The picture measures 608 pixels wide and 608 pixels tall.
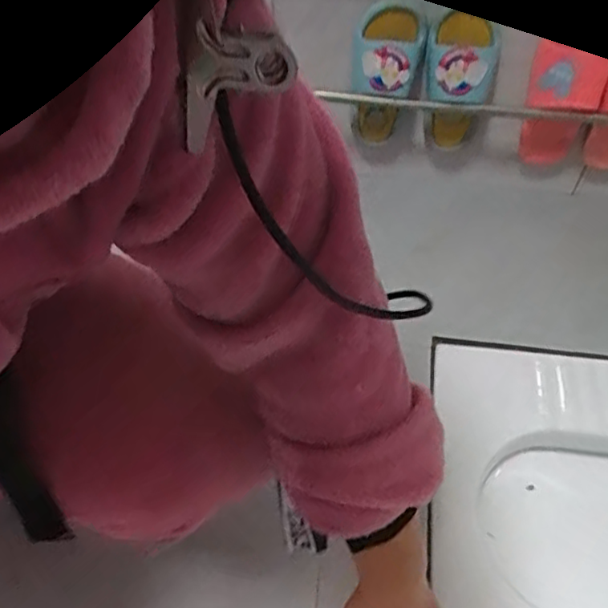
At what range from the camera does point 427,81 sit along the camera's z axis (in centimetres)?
84.9

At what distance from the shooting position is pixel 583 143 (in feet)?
3.245

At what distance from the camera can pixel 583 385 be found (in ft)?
2.533

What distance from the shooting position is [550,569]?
800 mm

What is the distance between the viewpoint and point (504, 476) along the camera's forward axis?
2.612 ft

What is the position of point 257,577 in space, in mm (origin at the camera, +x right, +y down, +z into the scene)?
(-45, 268, 613)

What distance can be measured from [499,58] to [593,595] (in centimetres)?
70.7

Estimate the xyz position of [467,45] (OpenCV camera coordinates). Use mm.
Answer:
(205, -324, 789)

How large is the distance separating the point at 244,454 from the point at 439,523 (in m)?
0.320

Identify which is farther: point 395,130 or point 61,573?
point 395,130

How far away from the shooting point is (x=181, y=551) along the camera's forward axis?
649mm

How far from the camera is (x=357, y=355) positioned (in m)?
0.344

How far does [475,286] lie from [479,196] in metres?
0.157

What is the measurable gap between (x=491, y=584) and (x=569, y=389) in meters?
0.263

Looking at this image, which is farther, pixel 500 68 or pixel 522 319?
pixel 522 319

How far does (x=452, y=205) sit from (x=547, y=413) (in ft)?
1.289

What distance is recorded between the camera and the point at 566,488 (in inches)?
31.11

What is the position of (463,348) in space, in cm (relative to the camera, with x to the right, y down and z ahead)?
(21.1, 5.9, 82.9)

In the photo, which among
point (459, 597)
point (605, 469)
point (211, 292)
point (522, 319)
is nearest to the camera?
point (211, 292)

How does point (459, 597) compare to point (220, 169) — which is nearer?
point (220, 169)

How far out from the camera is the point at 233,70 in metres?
0.233

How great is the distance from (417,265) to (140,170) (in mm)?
905

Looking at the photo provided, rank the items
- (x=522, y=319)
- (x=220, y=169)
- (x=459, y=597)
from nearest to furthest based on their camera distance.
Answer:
(x=220, y=169) → (x=459, y=597) → (x=522, y=319)
